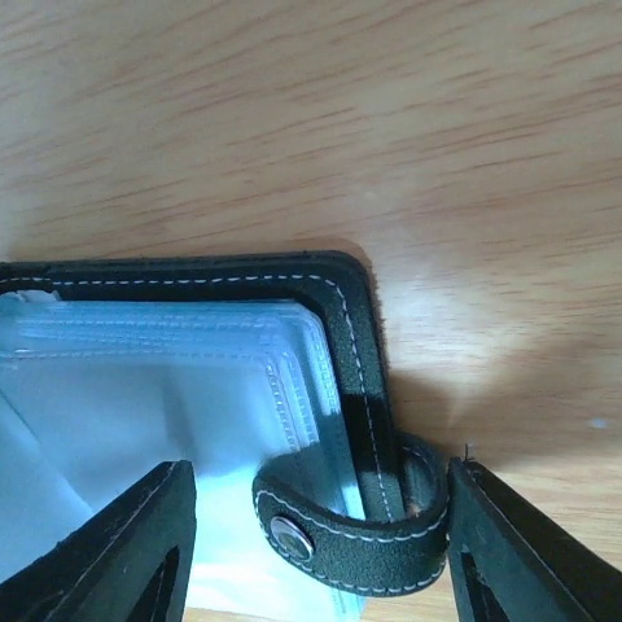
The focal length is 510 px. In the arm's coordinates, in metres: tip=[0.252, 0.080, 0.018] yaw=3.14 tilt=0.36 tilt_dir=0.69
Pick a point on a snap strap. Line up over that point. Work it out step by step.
Snap strap: pixel (351, 530)
Going straight down, the gripper lands at: (319, 487)
Error right in the picture ≈ 0.008 m
Error up in the picture ≈ 0.006 m, after correcting for the viewing angle (in raw pixels, the point is below the landing spot)
Picture right, in the arm's axes = (cos(yaw), sin(yaw)) = (cos(3.14), sin(3.14)) = (-1.000, 0.002)
Picture up, in the arm's axes = (-sin(yaw), cos(yaw)) = (-0.002, -1.000)
Move = error right · picture right + error up · picture up = 0.008 · (-1.000, 0.002) + 0.006 · (-0.002, -1.000) = (-0.008, -0.006) m
Goal = tip + move = (0.252, 0.080) + (-0.008, -0.006) = (0.244, 0.074) m
Distance to move = √((-0.008)² + (-0.006)²) = 0.010 m
Lined up before moving (within 0.02 m)? 0.010 < 0.02, so yes
